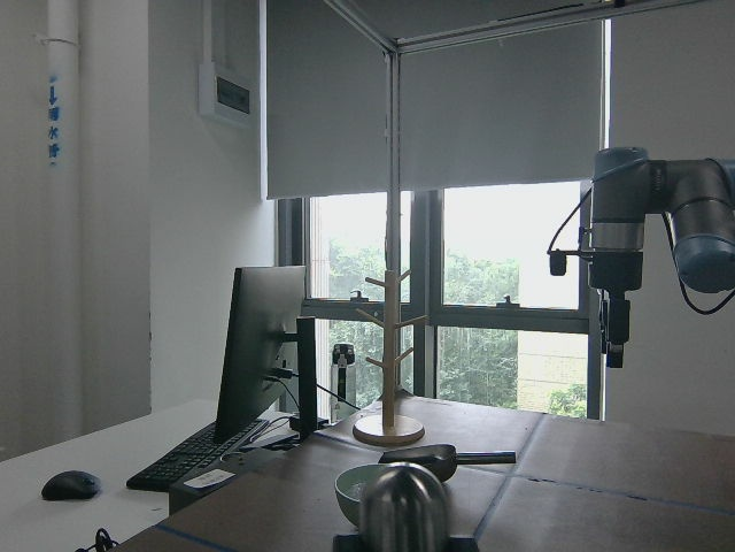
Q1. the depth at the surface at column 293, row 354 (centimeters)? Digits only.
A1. 131.7

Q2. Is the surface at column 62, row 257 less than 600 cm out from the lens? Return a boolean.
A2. True

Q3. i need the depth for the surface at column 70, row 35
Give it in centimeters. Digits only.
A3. 231.8

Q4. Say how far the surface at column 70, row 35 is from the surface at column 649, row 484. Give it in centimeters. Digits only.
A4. 267.2

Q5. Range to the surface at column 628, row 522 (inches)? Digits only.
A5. 29.1

